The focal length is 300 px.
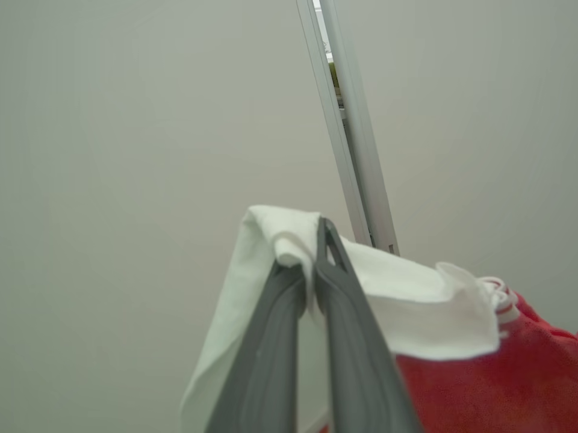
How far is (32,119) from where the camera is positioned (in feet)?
1.382

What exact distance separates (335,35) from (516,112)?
1.337ft

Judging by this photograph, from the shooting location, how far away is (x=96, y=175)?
437 mm

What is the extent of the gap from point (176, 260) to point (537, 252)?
734 mm

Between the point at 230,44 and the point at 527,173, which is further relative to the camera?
the point at 527,173

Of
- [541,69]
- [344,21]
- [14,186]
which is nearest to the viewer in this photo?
[14,186]

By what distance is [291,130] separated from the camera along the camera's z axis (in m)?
0.479

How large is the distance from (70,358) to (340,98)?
1.916ft

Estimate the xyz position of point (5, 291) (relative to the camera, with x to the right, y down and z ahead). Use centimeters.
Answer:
(-39.6, 10.6, 42.2)

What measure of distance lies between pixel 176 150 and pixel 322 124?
233 mm

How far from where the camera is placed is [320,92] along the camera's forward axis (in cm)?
48.4

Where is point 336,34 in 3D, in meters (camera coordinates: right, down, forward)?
(0.080, -0.303, 0.481)

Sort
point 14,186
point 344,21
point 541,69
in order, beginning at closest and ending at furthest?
point 14,186
point 344,21
point 541,69

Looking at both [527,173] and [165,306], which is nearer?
[165,306]

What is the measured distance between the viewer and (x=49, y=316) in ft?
1.417

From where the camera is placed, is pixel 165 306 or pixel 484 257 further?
pixel 484 257

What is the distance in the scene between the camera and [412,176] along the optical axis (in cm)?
52.1

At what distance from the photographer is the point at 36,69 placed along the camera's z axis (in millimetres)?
419

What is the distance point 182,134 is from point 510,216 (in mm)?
648

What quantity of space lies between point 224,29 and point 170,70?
0.104 metres

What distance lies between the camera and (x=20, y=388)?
42.6cm

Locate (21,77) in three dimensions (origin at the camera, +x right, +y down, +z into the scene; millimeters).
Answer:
(-362, -188, 417)

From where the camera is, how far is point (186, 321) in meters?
0.461
